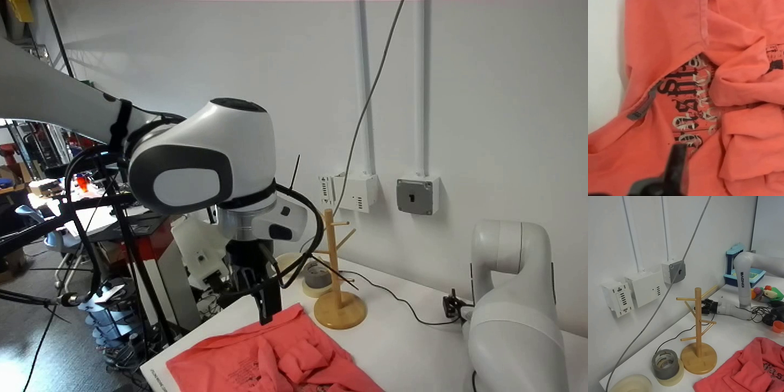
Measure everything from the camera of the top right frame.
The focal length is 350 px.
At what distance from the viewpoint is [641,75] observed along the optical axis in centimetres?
41.7

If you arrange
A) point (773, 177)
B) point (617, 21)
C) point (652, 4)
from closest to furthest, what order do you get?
point (652, 4), point (617, 21), point (773, 177)

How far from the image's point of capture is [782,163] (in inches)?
19.40

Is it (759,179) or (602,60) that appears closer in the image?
(602,60)

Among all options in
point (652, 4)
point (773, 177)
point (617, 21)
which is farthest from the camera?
point (773, 177)

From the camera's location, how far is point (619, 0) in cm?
44.1

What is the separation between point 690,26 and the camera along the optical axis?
1.336 feet

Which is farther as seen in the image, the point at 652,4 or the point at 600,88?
the point at 600,88

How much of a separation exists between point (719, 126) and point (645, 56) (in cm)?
15.0

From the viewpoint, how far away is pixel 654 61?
1.375 ft

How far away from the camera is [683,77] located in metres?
0.464

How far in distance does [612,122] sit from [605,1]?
0.150 meters

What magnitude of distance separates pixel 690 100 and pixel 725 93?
5.5 cm

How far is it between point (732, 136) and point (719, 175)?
6.2 cm

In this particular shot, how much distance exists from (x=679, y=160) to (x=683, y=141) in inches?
13.94

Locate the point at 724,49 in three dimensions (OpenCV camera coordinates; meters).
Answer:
(0.050, -0.062, 0.449)

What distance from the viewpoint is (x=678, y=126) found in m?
0.482

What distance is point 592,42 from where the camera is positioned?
1.471 feet

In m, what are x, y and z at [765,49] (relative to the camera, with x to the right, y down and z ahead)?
(0.104, -0.063, 0.451)

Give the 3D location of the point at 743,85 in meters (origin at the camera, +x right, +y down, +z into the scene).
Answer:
(0.072, -0.016, 0.430)

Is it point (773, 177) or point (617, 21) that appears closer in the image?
point (617, 21)

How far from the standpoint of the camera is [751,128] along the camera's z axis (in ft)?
1.521
